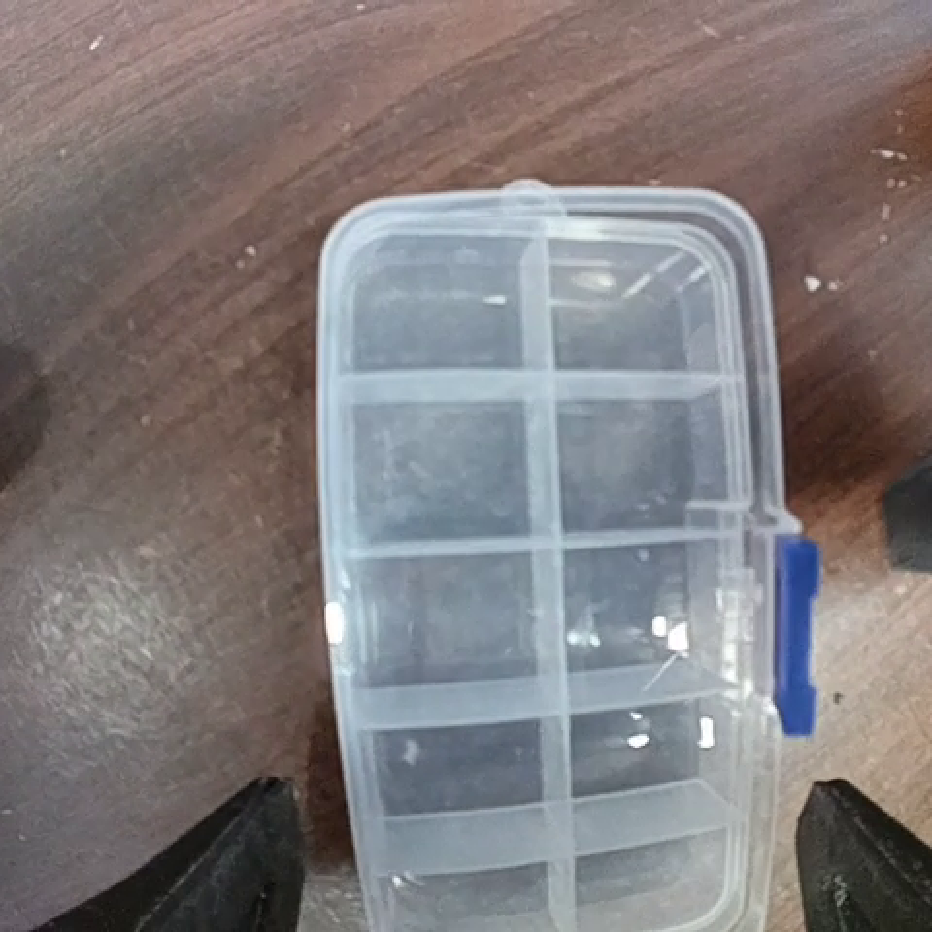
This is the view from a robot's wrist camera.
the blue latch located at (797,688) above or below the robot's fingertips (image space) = above
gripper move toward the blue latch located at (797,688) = right 3 centimetres; up 3 centimetres; back 0 centimetres
